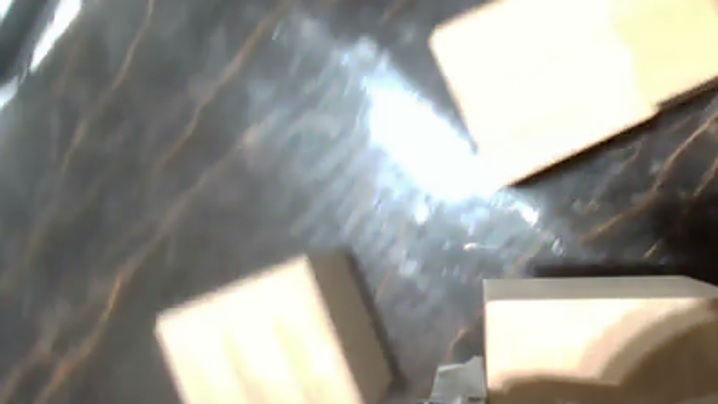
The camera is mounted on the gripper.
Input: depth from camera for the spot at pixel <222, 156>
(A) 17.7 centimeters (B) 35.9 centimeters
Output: B
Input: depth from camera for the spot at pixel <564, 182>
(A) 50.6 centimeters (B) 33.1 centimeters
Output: B
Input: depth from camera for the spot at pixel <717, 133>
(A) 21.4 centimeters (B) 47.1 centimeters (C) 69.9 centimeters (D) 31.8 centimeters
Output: D
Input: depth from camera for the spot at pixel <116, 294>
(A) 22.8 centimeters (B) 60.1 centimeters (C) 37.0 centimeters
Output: C
